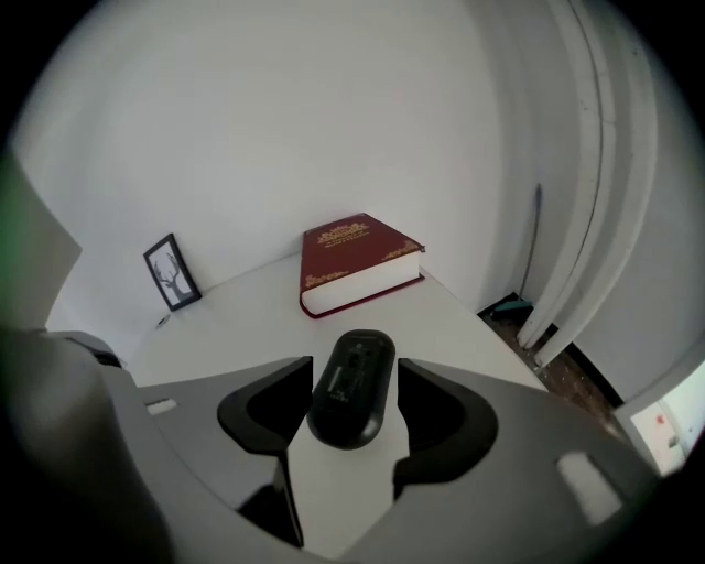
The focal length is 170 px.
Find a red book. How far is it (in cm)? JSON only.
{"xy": [356, 259], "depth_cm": 22.7}
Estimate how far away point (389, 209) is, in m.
0.457
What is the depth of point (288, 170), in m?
0.343
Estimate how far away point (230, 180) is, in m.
0.315
